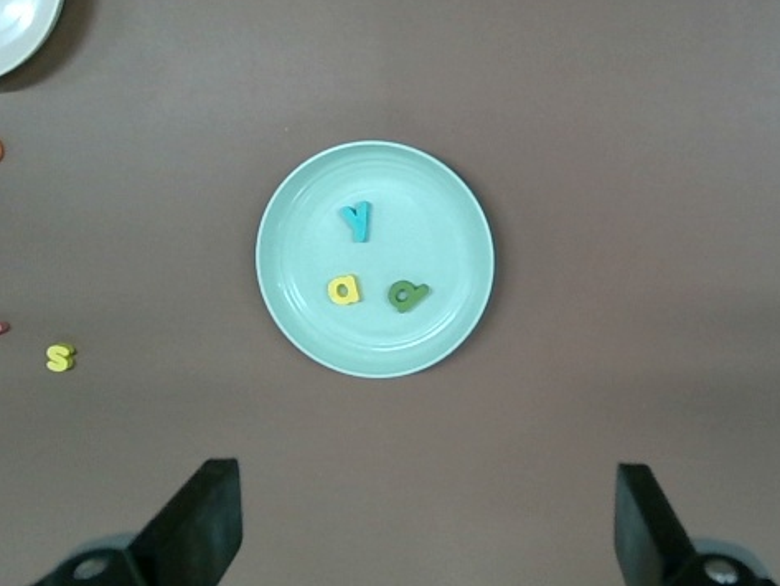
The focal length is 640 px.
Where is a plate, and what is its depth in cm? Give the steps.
Position in the image: (429, 238)
Endpoints: (256, 259), (493, 259)
Span in the image = 493 − 256 = 237 px
True span ≈ 19.8 cm
Distance = focal length × true span / span in the image = 640 × 19.8 / 237 = 53.5 cm
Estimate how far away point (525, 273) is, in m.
0.552
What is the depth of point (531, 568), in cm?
58.8
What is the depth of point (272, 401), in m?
0.576
